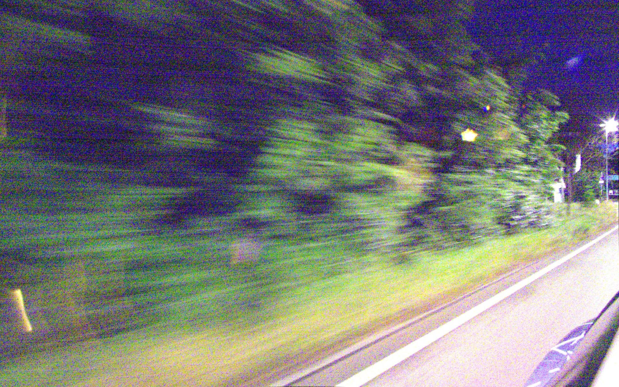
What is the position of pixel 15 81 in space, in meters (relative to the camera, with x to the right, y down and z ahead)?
(-4.16, -1.50, 4.61)

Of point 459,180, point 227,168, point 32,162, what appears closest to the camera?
point 32,162

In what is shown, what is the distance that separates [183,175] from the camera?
5.07 metres

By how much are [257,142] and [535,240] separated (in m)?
7.08

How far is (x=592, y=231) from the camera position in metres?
11.0

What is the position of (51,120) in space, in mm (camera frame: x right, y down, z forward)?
(-3857, -1009, 4852)

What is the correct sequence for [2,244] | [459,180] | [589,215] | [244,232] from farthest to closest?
[589,215] > [459,180] > [244,232] > [2,244]

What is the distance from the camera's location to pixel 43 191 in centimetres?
350

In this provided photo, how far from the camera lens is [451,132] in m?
8.89

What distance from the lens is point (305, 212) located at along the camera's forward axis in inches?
213

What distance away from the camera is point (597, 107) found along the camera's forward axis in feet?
131

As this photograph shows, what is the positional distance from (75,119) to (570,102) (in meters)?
53.6

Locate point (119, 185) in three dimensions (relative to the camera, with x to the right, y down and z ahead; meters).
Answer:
(-2.35, -0.06, 4.03)

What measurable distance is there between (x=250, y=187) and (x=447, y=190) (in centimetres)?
526

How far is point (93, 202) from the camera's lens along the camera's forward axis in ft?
12.2

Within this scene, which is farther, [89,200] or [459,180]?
[459,180]

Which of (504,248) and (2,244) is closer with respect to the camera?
(2,244)

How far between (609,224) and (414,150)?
12524 mm

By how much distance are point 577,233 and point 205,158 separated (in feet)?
37.8

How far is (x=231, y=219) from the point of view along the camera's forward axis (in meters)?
4.93

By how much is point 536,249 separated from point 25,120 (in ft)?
33.1

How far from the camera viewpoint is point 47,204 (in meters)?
3.43
